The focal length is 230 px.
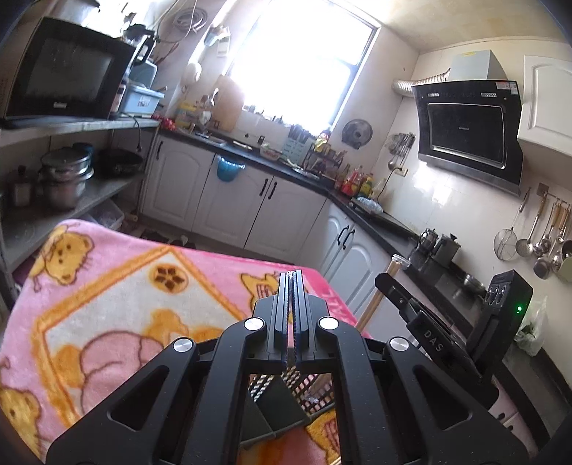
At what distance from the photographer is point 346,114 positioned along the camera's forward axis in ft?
6.05

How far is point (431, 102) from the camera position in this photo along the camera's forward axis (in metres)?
1.08

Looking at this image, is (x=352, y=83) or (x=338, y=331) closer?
(x=338, y=331)

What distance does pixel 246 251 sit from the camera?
1.65m

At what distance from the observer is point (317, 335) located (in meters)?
0.08

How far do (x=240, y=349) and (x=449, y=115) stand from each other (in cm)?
157.6

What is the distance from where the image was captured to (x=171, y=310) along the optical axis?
0.36m

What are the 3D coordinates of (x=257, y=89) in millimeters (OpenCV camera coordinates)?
(-257, -1284, 1721)

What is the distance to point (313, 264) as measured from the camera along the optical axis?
147.2cm

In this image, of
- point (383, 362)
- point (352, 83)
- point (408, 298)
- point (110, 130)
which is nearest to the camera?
point (383, 362)

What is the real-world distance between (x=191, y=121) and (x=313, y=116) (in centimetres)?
109.6

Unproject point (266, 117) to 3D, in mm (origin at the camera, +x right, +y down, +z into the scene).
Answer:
(-173, -1005, 1787)

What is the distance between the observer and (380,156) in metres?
1.98

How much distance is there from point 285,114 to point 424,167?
1.28 m

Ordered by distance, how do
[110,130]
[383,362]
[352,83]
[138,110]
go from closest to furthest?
[383,362], [138,110], [110,130], [352,83]

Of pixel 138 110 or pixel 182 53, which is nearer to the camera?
pixel 138 110

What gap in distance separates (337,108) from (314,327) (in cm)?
225.6

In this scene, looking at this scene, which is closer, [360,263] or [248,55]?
[360,263]

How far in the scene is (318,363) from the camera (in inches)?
2.63

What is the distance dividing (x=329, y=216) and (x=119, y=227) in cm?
128.9

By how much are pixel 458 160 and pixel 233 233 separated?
160.5 cm

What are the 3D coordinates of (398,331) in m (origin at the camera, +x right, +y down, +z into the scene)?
(0.403, 0.359, 0.681)

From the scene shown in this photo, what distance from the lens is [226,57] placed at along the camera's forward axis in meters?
1.46
